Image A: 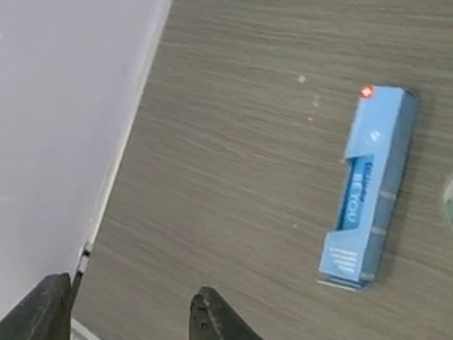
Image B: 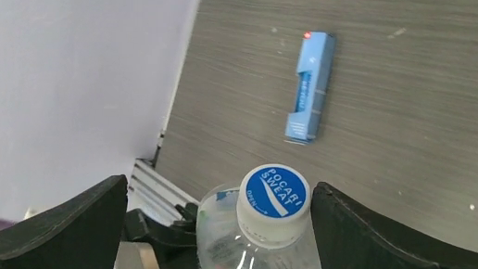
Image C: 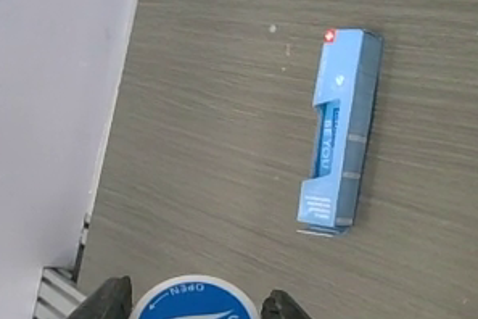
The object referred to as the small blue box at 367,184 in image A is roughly 0.16 meters long.
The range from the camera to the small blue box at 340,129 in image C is 0.51 meters.
